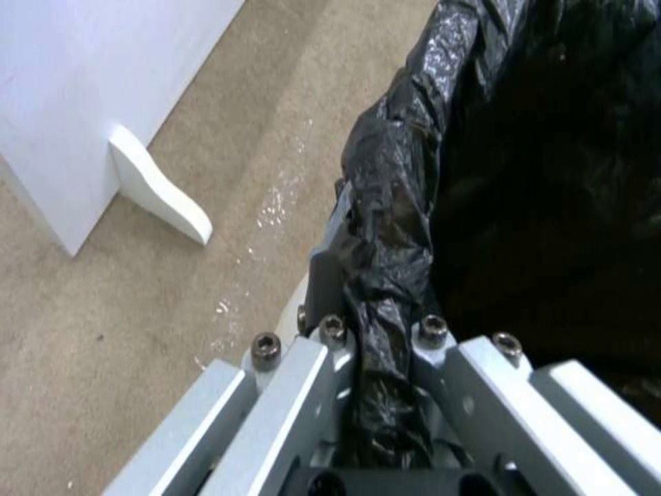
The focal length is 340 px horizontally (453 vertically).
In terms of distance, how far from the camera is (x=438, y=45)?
128 mm

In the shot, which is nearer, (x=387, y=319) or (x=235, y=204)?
(x=387, y=319)

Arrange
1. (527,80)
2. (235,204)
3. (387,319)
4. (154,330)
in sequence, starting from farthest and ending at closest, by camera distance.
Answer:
1. (235,204)
2. (154,330)
3. (527,80)
4. (387,319)

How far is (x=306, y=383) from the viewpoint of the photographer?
0.262ft

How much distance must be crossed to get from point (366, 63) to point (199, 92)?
15.20 inches

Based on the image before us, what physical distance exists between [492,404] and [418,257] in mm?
42

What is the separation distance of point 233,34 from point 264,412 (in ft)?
2.33

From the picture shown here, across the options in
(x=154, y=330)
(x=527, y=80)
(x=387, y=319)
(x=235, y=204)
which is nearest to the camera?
(x=387, y=319)

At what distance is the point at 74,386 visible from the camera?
0.42 metres

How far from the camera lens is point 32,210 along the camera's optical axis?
363 millimetres

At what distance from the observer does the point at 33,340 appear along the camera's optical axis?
16.68 inches

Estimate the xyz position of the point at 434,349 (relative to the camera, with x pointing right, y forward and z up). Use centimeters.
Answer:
(3.0, 9.7, -2.2)

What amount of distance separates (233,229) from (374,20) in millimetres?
567

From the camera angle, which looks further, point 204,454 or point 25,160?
point 25,160

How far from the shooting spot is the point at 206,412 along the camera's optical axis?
0.07 m

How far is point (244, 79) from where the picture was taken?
646 mm

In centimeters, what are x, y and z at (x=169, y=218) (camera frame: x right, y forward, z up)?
(-24.3, 50.7, 3.2)

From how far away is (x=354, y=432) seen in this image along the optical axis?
9.3 cm

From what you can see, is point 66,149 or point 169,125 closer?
point 66,149

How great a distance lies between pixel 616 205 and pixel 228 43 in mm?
655

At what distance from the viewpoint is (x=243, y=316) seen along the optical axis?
518 mm

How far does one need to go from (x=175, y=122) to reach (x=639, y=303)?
2.006 ft

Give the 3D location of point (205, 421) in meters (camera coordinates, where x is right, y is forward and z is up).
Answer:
(-0.026, 0.071, -0.028)
